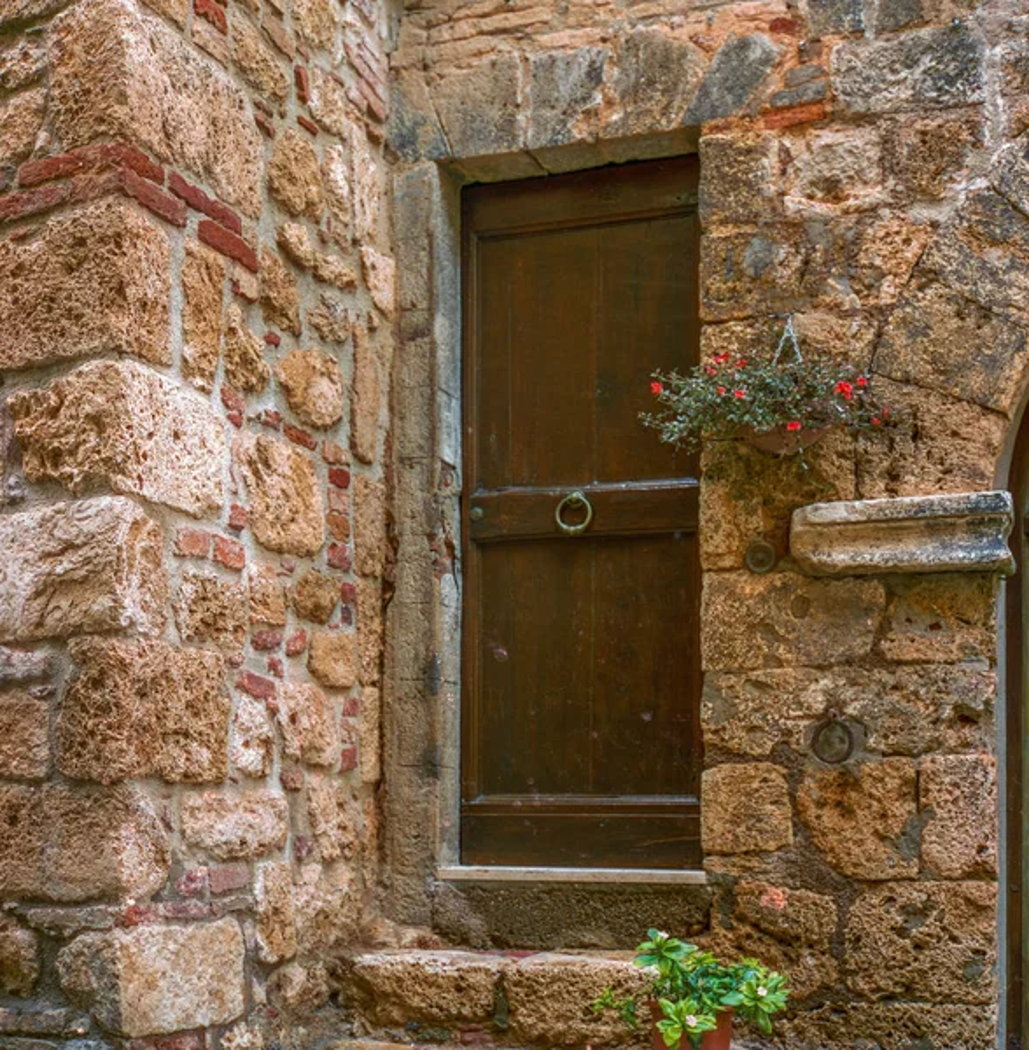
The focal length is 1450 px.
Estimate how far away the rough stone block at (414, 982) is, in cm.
369.5
